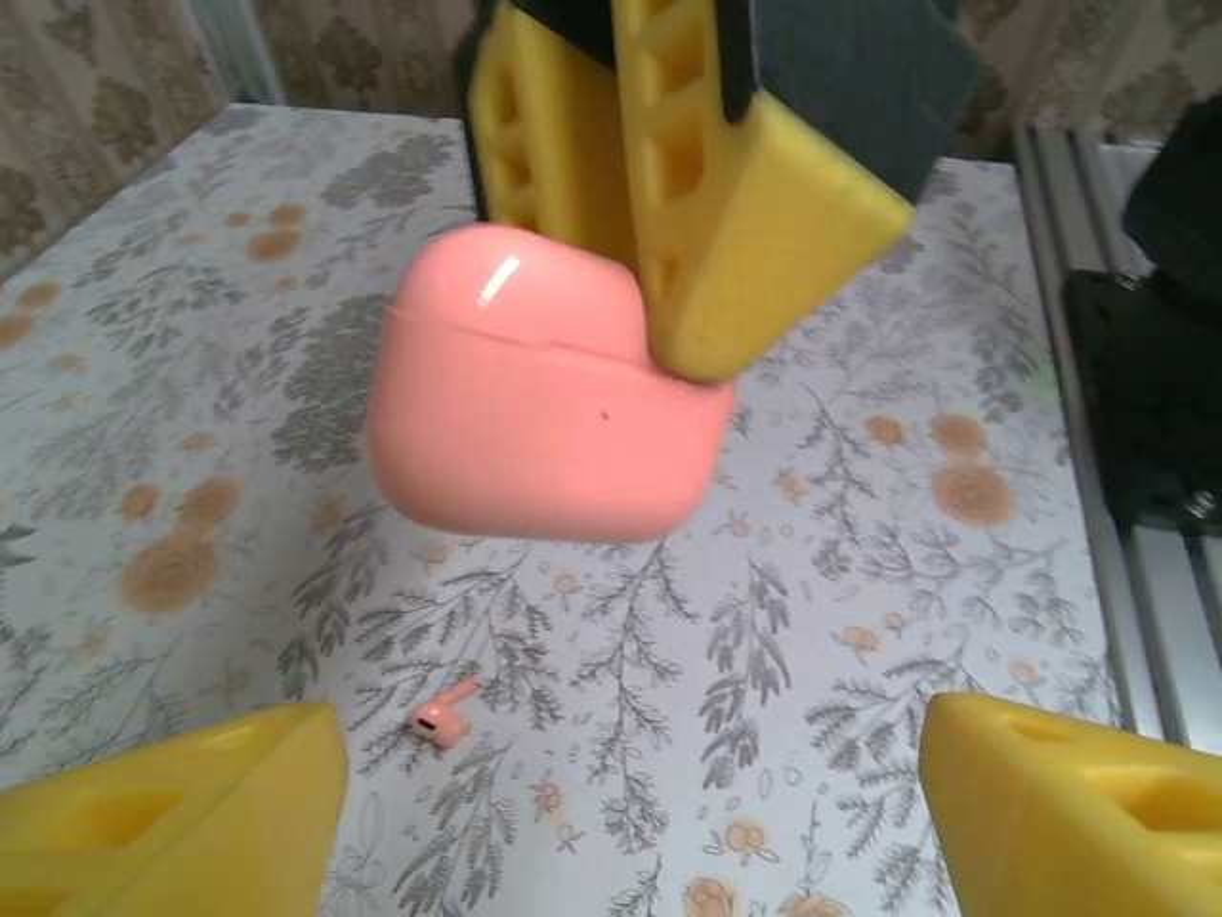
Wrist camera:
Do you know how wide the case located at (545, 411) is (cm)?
5.4
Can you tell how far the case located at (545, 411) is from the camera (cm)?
10.2
